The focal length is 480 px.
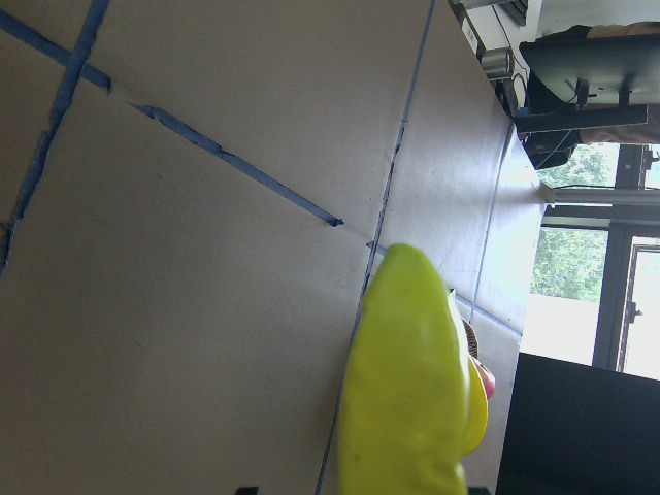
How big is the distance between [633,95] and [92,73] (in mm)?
1111

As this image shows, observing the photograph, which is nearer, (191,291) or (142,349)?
(142,349)

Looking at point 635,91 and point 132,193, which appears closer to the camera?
point 132,193

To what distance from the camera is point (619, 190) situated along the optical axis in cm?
118.6

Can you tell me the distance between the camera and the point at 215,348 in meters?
0.413

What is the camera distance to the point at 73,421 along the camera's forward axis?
31.9cm

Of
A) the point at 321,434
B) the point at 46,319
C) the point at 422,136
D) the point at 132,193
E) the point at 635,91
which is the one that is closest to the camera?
the point at 46,319

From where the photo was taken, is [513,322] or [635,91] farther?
[513,322]

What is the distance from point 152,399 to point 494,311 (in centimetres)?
82.7

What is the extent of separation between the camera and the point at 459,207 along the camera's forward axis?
826 mm

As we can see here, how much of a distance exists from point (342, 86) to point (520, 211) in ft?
2.452

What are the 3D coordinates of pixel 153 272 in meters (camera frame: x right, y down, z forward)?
(-0.133, 0.017, 0.358)

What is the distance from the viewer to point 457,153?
80.1 centimetres

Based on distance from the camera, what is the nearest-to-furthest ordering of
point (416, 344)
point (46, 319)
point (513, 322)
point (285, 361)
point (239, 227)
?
point (416, 344), point (46, 319), point (239, 227), point (285, 361), point (513, 322)

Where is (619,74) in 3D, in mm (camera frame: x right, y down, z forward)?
(572, -348, 946)

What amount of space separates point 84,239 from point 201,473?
228 millimetres

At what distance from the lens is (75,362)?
31.7 cm

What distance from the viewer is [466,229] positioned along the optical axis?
0.861 meters

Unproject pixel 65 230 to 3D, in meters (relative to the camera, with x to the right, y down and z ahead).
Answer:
(-0.168, -0.013, 0.304)

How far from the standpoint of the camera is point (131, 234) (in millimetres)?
341

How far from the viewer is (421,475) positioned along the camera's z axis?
0.403 feet

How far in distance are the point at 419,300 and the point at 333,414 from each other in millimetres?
458

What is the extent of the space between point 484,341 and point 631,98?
0.629 meters
